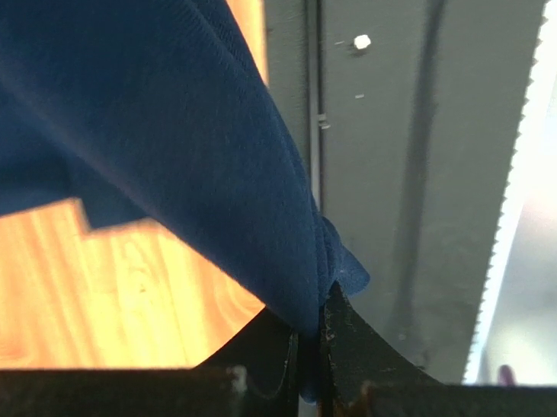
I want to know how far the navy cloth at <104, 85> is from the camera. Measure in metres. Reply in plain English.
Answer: In this image, the depth of the navy cloth at <104, 85> is roughly 0.113 m.
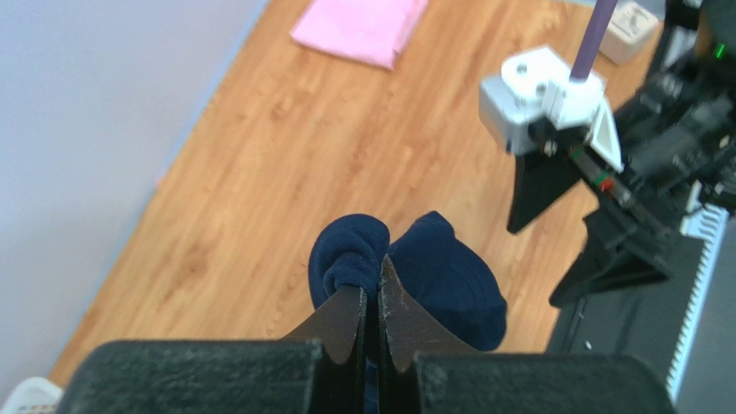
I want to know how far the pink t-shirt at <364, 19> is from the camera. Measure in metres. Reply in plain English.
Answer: In this image, the depth of the pink t-shirt at <364, 19> is roughly 0.741 m.
